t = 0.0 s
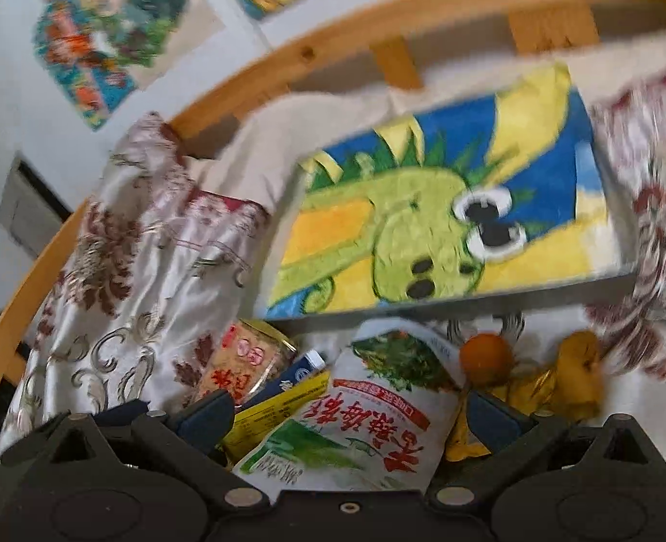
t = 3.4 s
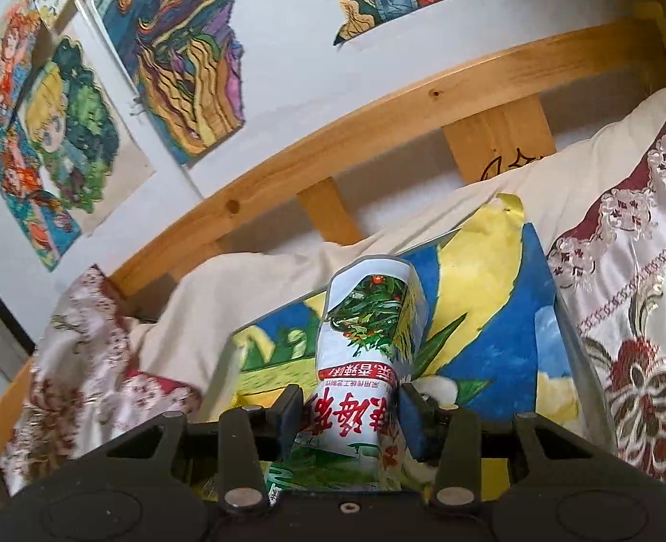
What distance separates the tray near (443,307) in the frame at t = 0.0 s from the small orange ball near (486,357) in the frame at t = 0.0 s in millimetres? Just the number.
51

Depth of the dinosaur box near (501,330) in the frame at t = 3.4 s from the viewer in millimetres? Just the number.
244

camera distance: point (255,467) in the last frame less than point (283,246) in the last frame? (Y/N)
Y

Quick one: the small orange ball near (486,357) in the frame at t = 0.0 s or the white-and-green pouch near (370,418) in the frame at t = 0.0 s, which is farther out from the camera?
small orange ball

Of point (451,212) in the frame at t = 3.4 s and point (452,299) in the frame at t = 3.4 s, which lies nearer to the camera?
point (452,299) in the frame at t = 3.4 s

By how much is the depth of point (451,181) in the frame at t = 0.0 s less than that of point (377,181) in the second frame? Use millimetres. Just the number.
90

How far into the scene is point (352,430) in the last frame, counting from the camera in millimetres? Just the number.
122

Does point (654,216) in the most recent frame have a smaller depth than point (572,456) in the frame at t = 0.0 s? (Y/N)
N

